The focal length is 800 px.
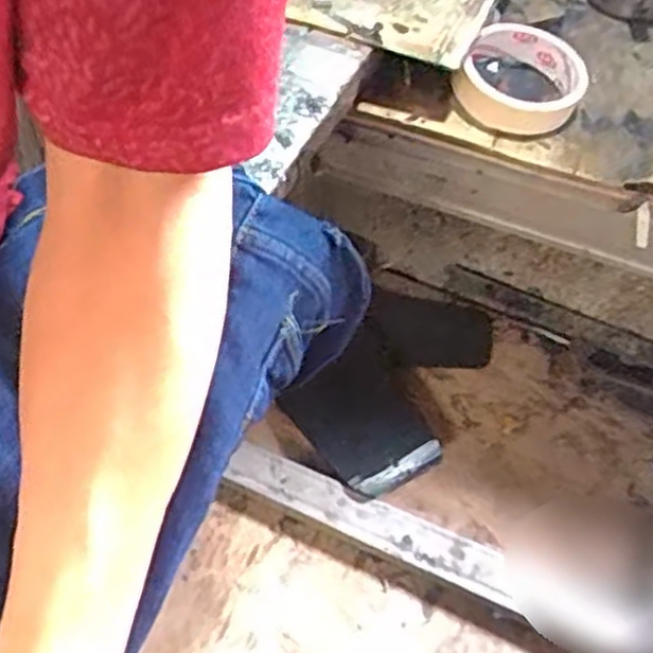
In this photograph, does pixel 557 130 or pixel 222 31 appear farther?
pixel 557 130

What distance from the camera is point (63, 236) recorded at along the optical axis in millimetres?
299

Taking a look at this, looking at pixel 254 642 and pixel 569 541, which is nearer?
pixel 254 642

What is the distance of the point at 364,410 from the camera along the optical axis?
1.33m

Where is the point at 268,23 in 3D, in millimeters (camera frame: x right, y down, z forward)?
(-18, -94, 242)

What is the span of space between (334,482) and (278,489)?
0.09 m

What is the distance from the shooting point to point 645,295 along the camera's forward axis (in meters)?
1.32

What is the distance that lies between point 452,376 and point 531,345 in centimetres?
14.6

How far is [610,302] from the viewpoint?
135.3 cm

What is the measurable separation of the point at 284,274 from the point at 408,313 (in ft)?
3.40

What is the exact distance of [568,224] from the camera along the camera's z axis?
24.06 inches

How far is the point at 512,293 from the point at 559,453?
271mm

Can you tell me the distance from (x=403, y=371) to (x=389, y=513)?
0.25m

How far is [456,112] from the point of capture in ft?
1.93

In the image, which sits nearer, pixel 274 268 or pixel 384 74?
pixel 274 268

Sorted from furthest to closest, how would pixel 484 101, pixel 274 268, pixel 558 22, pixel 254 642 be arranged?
pixel 254 642 → pixel 558 22 → pixel 484 101 → pixel 274 268

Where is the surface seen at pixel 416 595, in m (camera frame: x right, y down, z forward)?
(0.123, 0.390, 1.230)

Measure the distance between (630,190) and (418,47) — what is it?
170mm

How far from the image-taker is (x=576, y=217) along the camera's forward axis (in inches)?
23.71

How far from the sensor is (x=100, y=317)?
0.30 meters

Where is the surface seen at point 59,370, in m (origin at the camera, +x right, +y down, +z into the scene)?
(-0.106, 0.017, 0.306)

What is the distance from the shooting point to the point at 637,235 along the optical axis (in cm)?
59.1

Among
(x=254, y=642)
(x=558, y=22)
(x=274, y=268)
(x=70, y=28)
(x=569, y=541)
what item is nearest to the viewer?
(x=70, y=28)
